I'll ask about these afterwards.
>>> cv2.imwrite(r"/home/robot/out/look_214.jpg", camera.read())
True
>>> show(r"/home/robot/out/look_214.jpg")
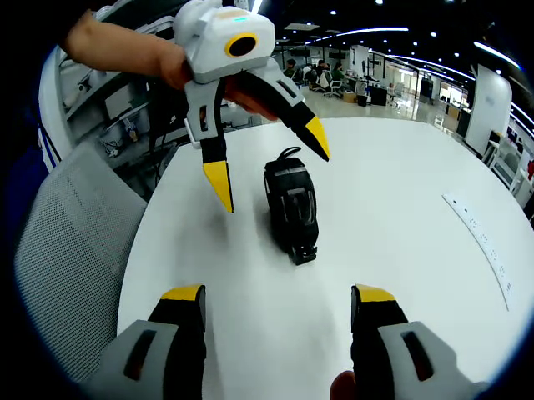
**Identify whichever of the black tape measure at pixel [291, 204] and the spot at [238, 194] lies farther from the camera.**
spot at [238, 194]

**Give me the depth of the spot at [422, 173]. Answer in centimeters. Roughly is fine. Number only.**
29

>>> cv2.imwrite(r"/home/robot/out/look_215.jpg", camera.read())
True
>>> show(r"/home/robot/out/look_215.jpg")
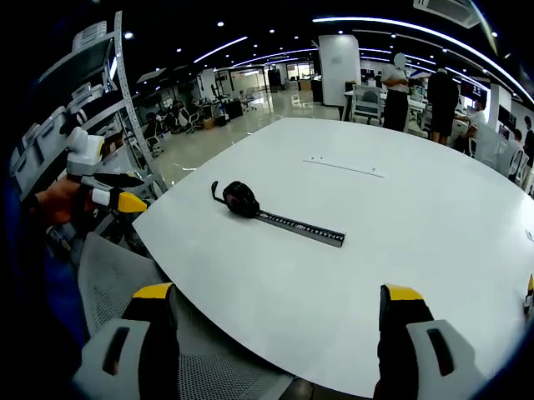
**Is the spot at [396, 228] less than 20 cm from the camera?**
no

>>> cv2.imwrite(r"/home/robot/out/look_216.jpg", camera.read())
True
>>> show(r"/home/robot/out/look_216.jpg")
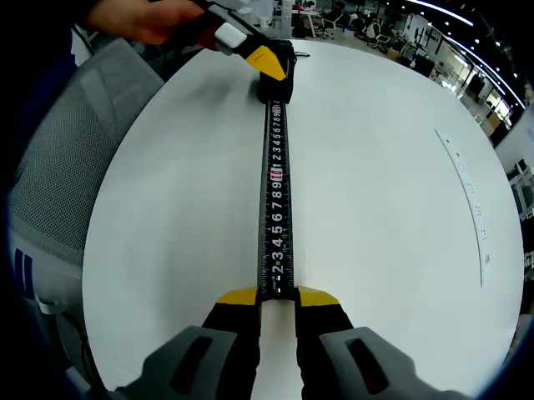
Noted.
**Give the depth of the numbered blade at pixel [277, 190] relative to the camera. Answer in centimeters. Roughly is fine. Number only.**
14

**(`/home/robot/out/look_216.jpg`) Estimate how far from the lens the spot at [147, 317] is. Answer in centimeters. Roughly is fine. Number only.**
11

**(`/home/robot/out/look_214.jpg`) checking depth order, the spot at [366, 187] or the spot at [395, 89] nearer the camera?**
spot at [366, 187]

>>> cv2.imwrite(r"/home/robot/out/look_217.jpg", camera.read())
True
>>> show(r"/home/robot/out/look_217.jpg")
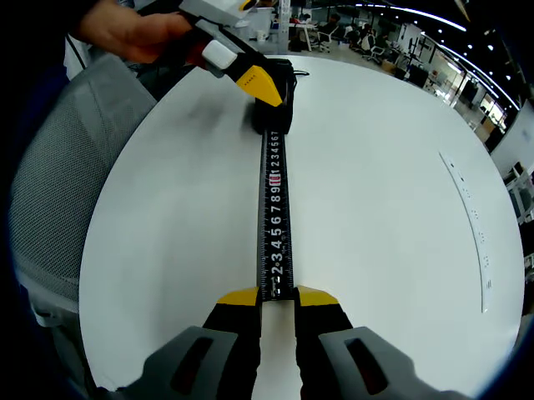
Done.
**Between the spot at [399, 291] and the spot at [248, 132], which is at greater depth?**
spot at [248, 132]

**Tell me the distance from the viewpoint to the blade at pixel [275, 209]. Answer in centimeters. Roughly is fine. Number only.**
14

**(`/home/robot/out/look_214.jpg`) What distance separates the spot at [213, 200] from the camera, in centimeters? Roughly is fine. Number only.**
28

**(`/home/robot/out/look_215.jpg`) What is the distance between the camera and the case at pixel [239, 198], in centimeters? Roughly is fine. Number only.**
42

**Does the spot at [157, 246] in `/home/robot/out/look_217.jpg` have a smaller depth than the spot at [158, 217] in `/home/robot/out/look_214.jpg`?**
yes

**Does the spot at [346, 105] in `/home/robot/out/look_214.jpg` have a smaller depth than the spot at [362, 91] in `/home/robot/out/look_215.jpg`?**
no

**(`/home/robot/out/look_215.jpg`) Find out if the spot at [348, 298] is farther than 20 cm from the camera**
yes

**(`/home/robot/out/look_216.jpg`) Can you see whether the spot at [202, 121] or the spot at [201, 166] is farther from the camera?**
spot at [202, 121]

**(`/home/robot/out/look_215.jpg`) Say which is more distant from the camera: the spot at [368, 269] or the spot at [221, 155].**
spot at [221, 155]

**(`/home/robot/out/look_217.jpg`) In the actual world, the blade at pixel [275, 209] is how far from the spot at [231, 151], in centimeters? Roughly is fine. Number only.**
10

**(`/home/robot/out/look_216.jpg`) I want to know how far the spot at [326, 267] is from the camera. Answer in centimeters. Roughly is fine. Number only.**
13

